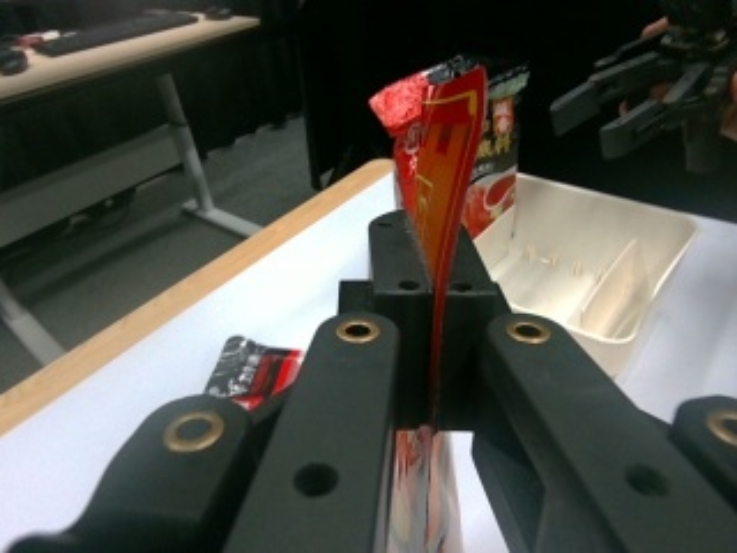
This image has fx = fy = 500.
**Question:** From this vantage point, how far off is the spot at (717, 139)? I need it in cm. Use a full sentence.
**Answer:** The spot at (717, 139) appears at a camera distance of 35.3 cm.

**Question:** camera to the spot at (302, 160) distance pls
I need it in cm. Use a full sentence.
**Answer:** From the viewpoint of this photo, the spot at (302, 160) is 242.1 cm away.

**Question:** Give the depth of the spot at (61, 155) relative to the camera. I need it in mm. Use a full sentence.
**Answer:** The spot at (61, 155) is at a depth of 1916 mm.

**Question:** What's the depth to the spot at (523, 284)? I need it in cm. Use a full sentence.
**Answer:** The distance from the camera to the spot at (523, 284) is 50.0 cm.

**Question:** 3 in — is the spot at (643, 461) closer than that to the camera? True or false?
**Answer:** true

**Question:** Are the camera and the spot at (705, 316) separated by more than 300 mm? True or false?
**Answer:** true

